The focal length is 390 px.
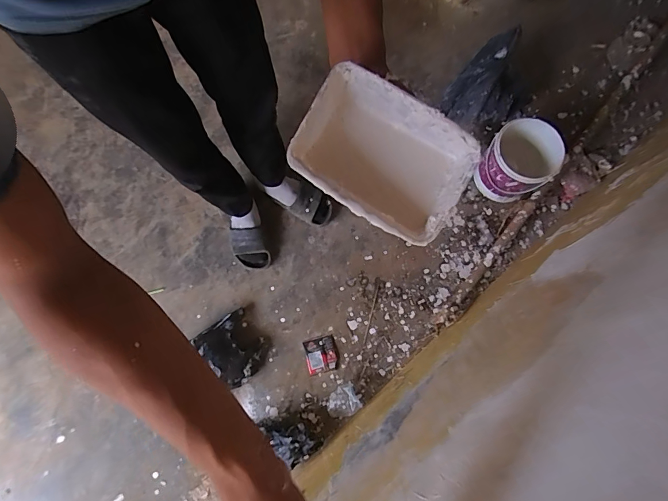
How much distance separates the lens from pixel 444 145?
41.8cm

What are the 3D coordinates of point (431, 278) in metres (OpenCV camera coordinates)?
(0.284, 0.083, 1.126)

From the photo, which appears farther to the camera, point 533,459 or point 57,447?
point 57,447

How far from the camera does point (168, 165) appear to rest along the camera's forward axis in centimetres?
74.7

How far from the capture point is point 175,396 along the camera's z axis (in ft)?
1.003

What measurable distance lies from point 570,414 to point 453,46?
1.245 metres

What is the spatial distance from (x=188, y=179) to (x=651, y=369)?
2.568 feet

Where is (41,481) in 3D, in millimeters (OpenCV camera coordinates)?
(-760, 600, 1005)

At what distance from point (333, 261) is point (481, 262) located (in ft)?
1.400

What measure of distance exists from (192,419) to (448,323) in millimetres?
884

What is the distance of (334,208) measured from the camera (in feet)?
3.872

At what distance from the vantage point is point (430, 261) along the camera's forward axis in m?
1.135

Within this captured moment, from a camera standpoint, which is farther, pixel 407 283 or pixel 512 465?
pixel 407 283

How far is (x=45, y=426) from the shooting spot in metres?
1.044

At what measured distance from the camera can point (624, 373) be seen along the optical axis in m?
0.362

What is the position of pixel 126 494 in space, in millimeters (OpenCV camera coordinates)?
(-540, 634, 1004)

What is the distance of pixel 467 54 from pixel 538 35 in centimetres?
22.5

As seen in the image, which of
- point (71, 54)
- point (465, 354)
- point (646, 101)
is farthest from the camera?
point (646, 101)

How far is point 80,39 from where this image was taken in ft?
1.627

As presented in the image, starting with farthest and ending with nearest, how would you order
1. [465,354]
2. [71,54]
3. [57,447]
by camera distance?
[57,447], [465,354], [71,54]

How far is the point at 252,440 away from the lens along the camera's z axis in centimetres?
30.5

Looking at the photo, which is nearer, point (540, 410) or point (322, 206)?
point (540, 410)

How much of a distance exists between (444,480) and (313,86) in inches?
44.74
